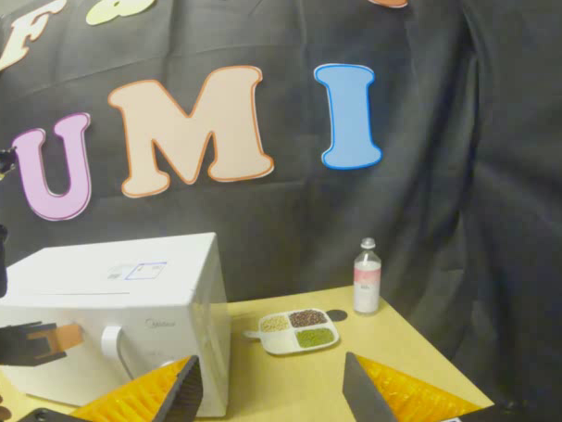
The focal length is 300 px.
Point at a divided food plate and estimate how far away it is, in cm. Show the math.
Position in the image: (293, 332)
Edge pixels: (252, 337), (334, 326)
Size in the image = √((334 - 252)² + (337 - 326)²) = 83 px
Physical size ≈ 17.1 cm
Distance from the camera = focal length · physical size / size in the image = 300 · 17.1 / 83 = 61.8 cm
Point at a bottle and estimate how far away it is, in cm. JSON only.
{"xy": [367, 267], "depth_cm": 59.9}
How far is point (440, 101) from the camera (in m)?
0.63
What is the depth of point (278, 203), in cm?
68.8
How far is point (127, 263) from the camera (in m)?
0.41
